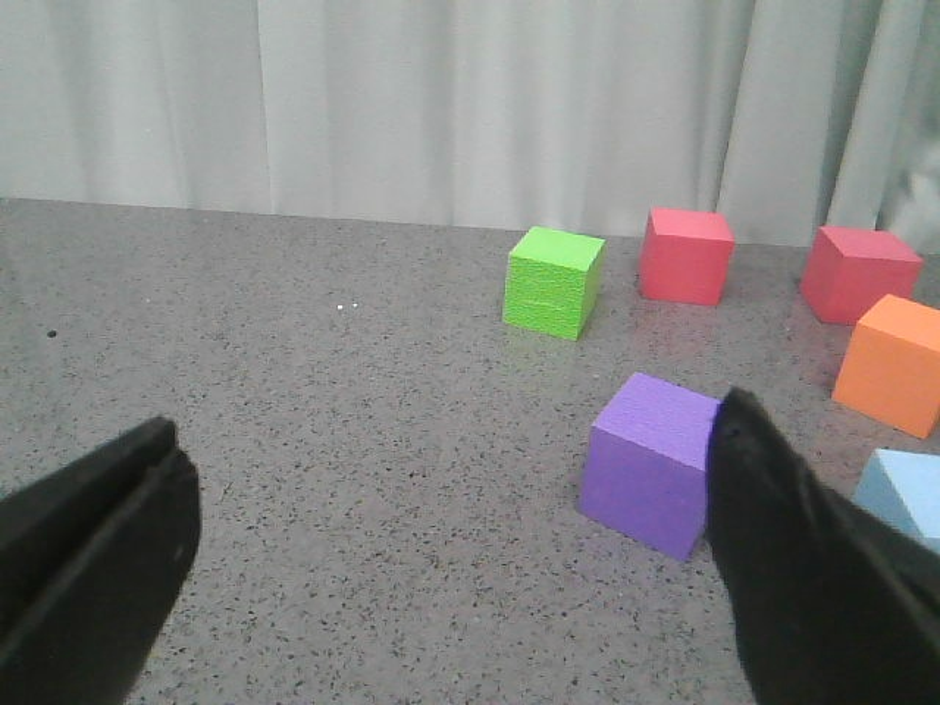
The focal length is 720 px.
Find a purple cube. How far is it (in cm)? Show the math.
Location: (644, 469)
Endpoints: (637, 538), (664, 380)
Apparent size = sqrt((664 - 637)^2 + (538 - 380)^2) = 160 px
Actual size ≈ 8.4 cm
Distance = focal length * actual size / apparent size = 720 * 8.4 / 160 = 37.8 cm
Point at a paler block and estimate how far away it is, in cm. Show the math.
Location: (552, 278)
Endpoints: (542, 330), (562, 231)
Apparent size = sqrt((562 - 542)^2 + (330 - 231)^2) = 101 px
Actual size ≈ 8.0 cm
Distance = focal length * actual size / apparent size = 720 * 8.0 / 101 = 57.0 cm
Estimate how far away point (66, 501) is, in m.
0.073
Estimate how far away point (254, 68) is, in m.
0.663
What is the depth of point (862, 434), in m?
0.462
